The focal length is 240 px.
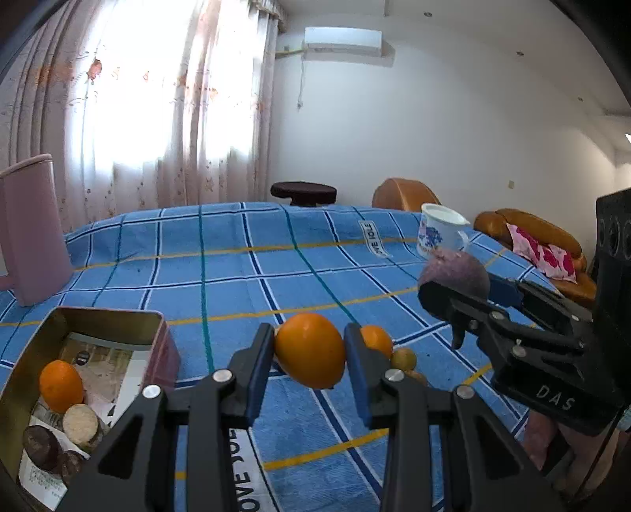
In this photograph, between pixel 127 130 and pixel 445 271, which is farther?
pixel 127 130

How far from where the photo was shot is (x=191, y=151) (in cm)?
124.5

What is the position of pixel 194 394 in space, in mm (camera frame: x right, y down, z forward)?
(-37, 41, 65)

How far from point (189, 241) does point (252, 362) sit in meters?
0.336

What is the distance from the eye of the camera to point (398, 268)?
1.277 feet

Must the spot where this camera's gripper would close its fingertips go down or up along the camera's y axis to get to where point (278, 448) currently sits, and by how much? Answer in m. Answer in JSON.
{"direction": "down", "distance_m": 0.085}

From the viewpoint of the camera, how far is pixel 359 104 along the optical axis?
201.8 cm

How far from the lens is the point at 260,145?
7.020 feet

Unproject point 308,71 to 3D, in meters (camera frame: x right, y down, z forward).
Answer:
(-0.002, -2.115, 1.922)

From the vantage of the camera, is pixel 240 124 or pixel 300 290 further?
pixel 240 124

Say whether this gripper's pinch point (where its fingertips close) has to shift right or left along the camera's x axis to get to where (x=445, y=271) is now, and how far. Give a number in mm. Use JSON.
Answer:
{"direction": "right", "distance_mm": 78}

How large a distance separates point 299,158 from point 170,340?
2547 millimetres

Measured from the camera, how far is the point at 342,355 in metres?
0.110

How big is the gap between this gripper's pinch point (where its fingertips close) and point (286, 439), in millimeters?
84

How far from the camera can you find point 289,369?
0.109m

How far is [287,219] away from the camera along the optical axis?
42.0 centimetres

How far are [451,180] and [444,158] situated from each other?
0.253 metres

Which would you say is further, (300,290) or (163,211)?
(163,211)

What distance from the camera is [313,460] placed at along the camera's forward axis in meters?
0.122

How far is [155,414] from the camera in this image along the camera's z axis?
0.173ft

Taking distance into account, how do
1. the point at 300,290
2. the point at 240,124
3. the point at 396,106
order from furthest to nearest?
the point at 396,106
the point at 240,124
the point at 300,290

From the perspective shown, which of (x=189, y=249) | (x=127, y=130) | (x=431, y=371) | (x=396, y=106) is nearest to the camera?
(x=431, y=371)

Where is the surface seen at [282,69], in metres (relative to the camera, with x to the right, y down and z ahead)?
(-0.285, -2.171, 1.941)

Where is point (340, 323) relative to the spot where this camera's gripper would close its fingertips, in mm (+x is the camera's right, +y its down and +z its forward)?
(35, 23, 124)

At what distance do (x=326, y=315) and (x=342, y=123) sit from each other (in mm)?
2470

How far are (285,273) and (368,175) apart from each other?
232.7cm
